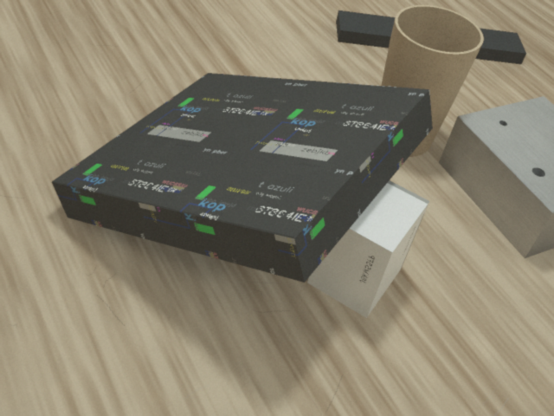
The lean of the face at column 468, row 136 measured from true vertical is 0°.
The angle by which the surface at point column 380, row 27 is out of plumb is 90°.
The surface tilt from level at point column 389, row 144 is 67°.
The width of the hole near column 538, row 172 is 7 mm.
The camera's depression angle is 45°.
